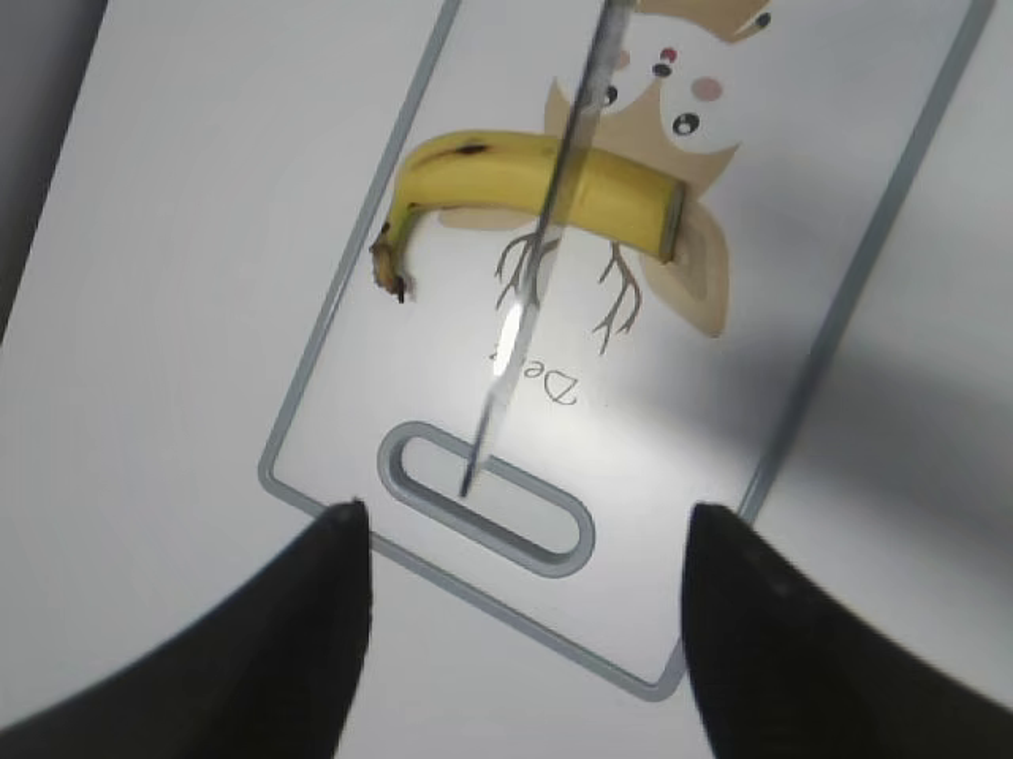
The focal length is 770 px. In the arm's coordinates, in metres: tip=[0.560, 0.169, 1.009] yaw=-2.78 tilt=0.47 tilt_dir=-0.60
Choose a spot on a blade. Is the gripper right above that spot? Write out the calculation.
Blade: at (603, 56)
Where the gripper would land: (662, 438)
Error right in the picture ≈ -0.027 m
Error up in the picture ≈ 0.169 m
Picture right, in the arm's axes = (cos(yaw), sin(yaw)) = (cos(-2.78), sin(-2.78)) = (-0.935, -0.354)
Picture up, in the arm's axes = (-sin(yaw), cos(yaw)) = (0.354, -0.935)
Move = error right × picture right + error up × picture up = -0.027 × (-0.935, -0.354) + 0.169 × (0.354, -0.935) = (0.085, -0.148) m
New position = tip + move = (0.560, 0.169) + (0.085, -0.148) = (0.645, 0.021) m
Distance to move = √(0.085² + (-0.148)²) = 0.171 m
Lined up (within 0.02 m)? 0.171 ≥ 0.02, so no
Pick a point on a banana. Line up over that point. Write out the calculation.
Banana: at (627, 201)
Where the gripper would land: (662, 438)
Error right in the picture ≈ -0.011 m
Error up in the picture ≈ 0.098 m
Picture right, in the arm's axes = (cos(yaw), sin(yaw)) = (cos(-2.78), sin(-2.78)) = (-0.935, -0.354)
Picture up, in the arm's axes = (-sin(yaw), cos(yaw)) = (0.354, -0.935)
Move = error right × picture right + error up × picture up = -0.011 × (-0.935, -0.354) + 0.098 × (0.354, -0.935) = (0.045, -0.088) m
New position = tip + move = (0.560, 0.169) + (0.045, -0.088) = (0.605, 0.081) m
Distance to move = √(0.045² + (-0.088)²) = 0.099 m
Lined up already (within 0.02 m)? 0.099 ≥ 0.02, so no
